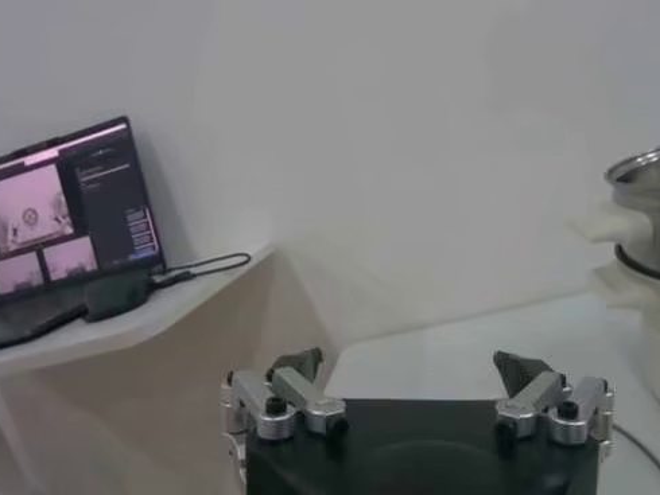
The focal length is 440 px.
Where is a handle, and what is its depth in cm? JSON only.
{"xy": [622, 292], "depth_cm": 37.6}
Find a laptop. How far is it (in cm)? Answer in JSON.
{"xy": [54, 199], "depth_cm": 71.8}
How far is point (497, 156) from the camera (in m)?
0.654
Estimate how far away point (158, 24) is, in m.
0.674
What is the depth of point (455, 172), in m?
0.667
